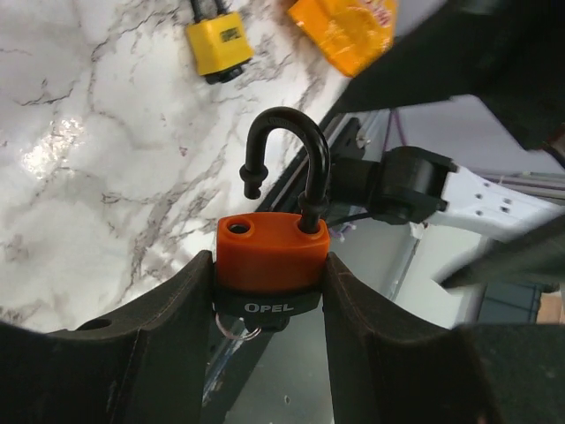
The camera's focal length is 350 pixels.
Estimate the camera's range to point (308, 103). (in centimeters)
Roughly 40.9cm

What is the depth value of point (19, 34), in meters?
Roughly 0.179m

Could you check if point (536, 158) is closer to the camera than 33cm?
No

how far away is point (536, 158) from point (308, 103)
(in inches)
Roughly 19.6in

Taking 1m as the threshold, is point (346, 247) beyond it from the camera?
No

